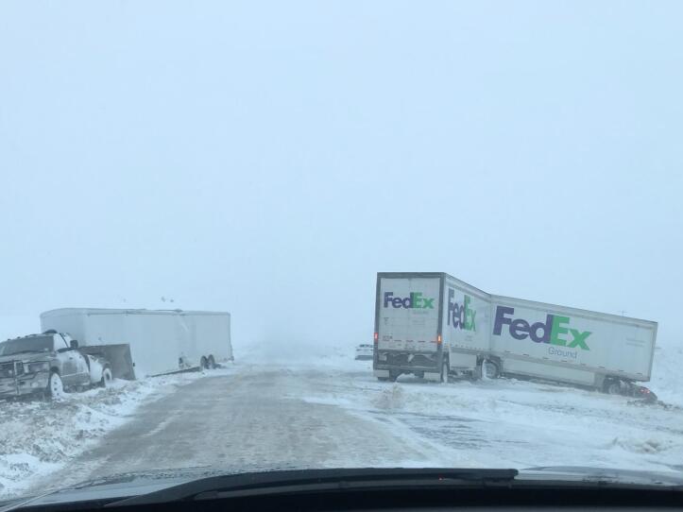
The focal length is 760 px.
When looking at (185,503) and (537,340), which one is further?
(537,340)

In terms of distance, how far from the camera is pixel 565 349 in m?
29.8

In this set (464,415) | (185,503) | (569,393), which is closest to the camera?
(185,503)

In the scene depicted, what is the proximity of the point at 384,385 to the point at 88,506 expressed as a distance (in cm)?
2182

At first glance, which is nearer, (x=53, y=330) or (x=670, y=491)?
(x=670, y=491)

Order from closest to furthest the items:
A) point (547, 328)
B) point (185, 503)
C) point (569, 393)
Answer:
point (185, 503), point (569, 393), point (547, 328)

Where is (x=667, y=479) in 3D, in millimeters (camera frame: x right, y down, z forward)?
(2068, 1418, 4803)

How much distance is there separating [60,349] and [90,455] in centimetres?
1317

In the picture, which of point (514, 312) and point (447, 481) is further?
point (514, 312)

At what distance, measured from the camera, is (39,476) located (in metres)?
9.32

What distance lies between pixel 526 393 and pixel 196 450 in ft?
50.6

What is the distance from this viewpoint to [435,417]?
16.0m

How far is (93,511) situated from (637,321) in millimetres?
28449

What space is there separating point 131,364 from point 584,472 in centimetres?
2657

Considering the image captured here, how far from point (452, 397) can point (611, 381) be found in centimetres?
1233

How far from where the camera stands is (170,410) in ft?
57.7

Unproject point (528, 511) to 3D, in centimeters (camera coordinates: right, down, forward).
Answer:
(102, 140, 415)

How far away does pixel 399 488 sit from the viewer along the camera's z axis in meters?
4.34

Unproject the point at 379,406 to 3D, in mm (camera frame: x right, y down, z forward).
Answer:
(895, 3564, 18017)

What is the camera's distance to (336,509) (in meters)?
4.20

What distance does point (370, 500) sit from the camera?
427cm

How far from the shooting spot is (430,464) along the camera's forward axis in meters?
9.11

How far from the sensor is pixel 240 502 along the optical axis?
13.7 ft
